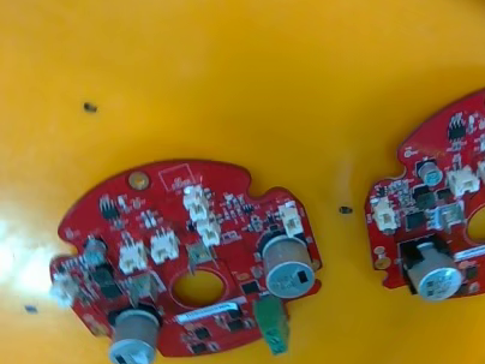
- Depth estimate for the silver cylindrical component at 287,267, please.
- Roughly 0.153 m
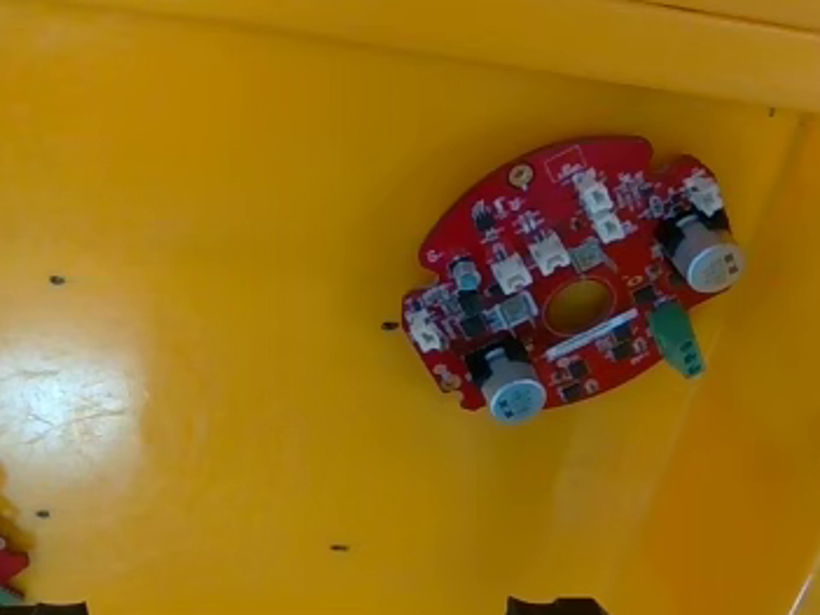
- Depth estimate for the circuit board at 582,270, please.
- Roughly 0.249 m
